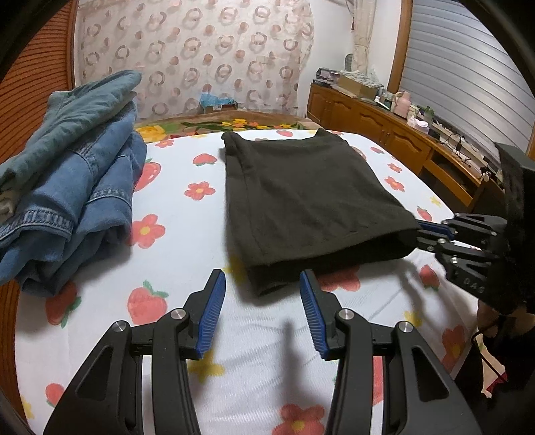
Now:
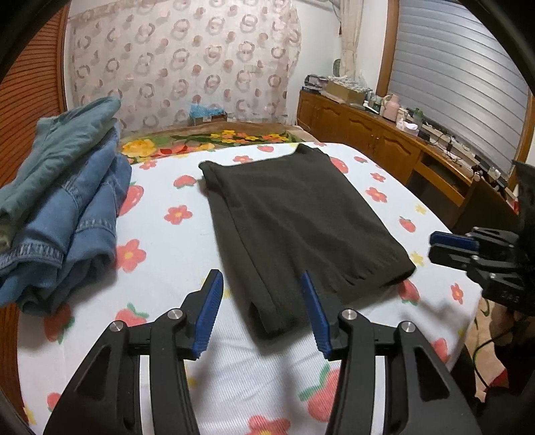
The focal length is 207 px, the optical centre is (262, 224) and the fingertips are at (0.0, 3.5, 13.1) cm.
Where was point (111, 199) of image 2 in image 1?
[128, 171]
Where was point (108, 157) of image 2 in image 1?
[126, 130]
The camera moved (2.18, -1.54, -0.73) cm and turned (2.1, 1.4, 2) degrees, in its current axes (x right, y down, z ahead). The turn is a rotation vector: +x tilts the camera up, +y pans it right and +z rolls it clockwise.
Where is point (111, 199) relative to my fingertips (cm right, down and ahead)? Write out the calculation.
In image 1: (128, 171)
Lens distortion: too large to triangulate
Depth ≈ 18.1 cm
Right of the camera ≈ -16.5 cm
Down from the camera ≈ -2.8 cm
From the fingertips = (right, down, depth) - fingertips = (-16.5, -2.8, 18.1) - (0.0, 3.5, 13.1) = (-16.5, -6.3, 5.0) cm
If I closed now, would that point be between the fingertips? no
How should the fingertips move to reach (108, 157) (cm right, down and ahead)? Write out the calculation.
In image 1: (126, 130)
Lens distortion: too large to triangulate
Depth ≈ 18.5 cm
Right of the camera ≈ -18.2 cm
Down from the camera ≈ -7.9 cm
From the fingertips = (right, down, depth) - fingertips = (-18.2, -7.9, 18.5) - (0.0, 3.5, 13.1) = (-18.2, -11.4, 5.4) cm
If I closed now, would that point be between the fingertips? no
